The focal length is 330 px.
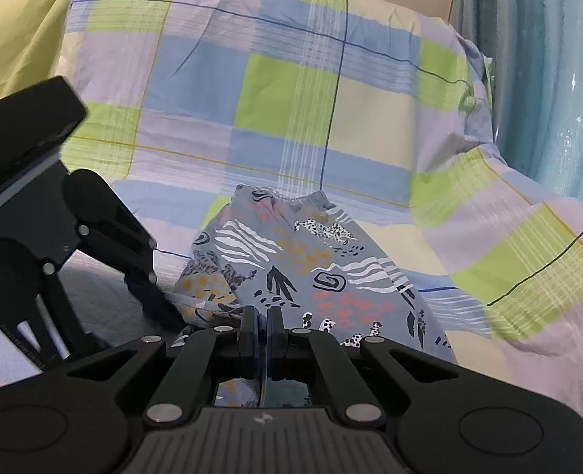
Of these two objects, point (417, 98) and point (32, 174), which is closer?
point (32, 174)

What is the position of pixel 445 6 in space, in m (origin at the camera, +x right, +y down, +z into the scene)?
(0.474, -0.679, 0.746)

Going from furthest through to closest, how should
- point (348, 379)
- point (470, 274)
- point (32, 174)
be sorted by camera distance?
1. point (470, 274)
2. point (32, 174)
3. point (348, 379)

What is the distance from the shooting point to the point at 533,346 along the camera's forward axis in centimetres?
27.5

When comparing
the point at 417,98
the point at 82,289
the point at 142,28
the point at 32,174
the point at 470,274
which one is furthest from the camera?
the point at 417,98

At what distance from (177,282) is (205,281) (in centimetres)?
2.5

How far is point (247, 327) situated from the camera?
0.109 meters

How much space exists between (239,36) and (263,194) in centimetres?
30.3

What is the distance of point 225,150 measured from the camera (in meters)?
0.561

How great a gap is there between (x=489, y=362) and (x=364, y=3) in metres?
0.649

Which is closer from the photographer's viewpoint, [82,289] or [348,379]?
[348,379]

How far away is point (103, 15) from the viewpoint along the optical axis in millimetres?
445

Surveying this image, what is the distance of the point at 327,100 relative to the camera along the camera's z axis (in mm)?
569

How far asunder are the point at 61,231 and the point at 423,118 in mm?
610

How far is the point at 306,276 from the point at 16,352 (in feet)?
0.892

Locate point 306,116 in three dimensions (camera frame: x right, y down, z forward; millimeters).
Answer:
(30, -214, 573)

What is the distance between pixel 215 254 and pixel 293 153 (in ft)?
1.031

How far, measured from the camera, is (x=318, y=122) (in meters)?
0.577

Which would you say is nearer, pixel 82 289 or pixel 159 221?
pixel 82 289

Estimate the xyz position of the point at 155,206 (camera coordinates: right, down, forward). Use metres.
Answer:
(-0.188, -0.043, 0.441)

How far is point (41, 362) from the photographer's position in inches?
5.26

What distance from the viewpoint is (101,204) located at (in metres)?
0.202

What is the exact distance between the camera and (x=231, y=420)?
54 millimetres
